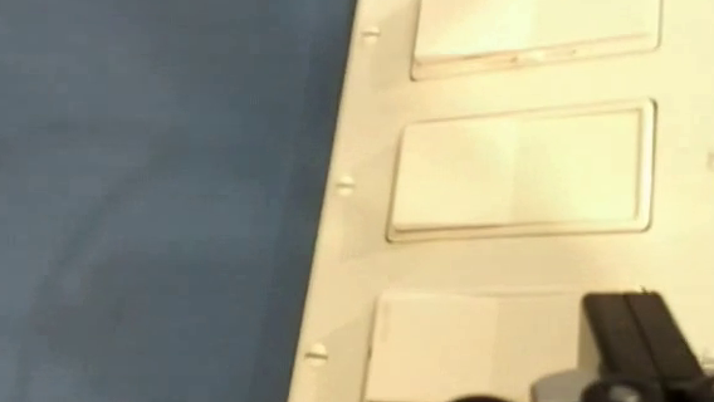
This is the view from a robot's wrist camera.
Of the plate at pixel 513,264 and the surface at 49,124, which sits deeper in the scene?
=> surface at 49,124
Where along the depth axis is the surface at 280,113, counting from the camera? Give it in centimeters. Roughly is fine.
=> 27
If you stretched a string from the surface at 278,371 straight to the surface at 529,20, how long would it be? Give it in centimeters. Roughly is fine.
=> 11
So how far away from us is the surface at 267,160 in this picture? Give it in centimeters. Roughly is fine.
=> 27
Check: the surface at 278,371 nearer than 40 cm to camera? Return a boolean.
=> True
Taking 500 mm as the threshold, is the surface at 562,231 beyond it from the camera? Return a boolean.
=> False
